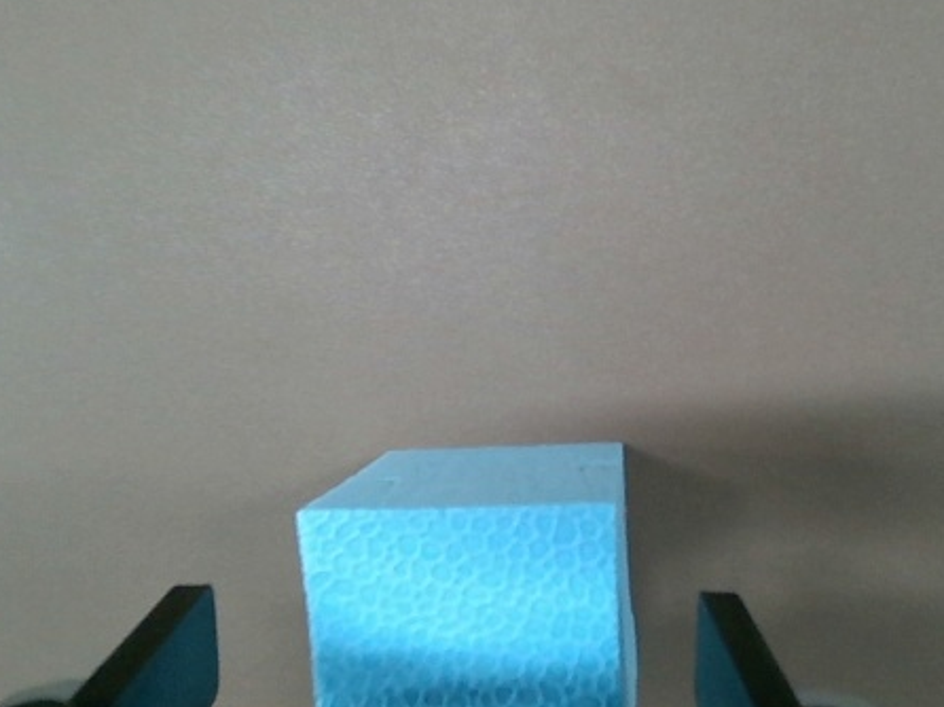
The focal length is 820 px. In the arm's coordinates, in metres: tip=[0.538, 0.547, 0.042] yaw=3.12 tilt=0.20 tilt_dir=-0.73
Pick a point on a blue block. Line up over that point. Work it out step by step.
Blue block: at (468, 636)
Going straight down, the gripper lands at: (463, 608)
Offset right in the picture: about 0.005 m
Offset up in the picture: about 0.002 m
Picture right, in the arm's axes = (cos(yaw), sin(yaw)) = (cos(3.12), sin(3.12)) = (-1.000, 0.022)
Picture up, in the arm's axes = (-sin(yaw), cos(yaw)) = (-0.022, -1.000)
Move = offset right * picture right + offset up * picture up = 0.005 * (-1.000, 0.022) + 0.002 * (-0.022, -1.000) = (-0.005, -0.002) m
Goal = tip + move = (0.538, 0.547) + (-0.005, -0.002) = (0.533, 0.545) m
Length of the move = sqrt((-0.005)^2 + (-0.002)^2) = 0.005 m
Already lined up (within 0.02 m)? 0.005 < 0.02, so yes
